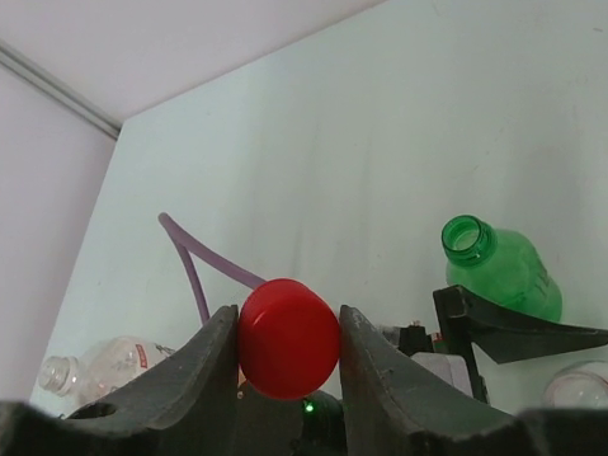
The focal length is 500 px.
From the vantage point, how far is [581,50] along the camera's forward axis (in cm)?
48.7

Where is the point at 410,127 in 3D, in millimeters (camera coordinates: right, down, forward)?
(120, -113, 572)

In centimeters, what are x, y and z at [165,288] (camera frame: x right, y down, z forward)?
(-20.1, 8.9, 71.4)

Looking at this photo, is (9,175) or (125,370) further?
(9,175)

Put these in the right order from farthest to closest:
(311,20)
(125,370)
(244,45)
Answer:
(244,45) > (311,20) > (125,370)

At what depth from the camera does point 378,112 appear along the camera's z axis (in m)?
0.61

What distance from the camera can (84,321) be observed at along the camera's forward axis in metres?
0.80

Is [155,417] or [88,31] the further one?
[88,31]

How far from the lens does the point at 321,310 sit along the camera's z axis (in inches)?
5.37

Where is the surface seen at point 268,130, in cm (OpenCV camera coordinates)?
(-5.2, -14.1, 72.9)

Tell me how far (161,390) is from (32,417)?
0.05m

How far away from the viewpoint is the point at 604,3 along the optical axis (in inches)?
19.48

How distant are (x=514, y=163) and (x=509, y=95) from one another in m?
0.08

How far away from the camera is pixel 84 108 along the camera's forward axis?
1007 millimetres

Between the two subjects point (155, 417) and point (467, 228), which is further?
point (467, 228)

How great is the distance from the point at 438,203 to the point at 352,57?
0.28 meters

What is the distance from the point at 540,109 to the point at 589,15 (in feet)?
0.35

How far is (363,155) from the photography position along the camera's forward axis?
1.956ft

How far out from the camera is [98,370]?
1.296 ft

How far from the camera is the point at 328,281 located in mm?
548

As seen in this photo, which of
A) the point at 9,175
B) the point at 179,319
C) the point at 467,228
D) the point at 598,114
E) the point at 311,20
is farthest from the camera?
the point at 9,175

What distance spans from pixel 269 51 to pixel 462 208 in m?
0.47

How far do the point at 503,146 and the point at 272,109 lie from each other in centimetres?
36.2
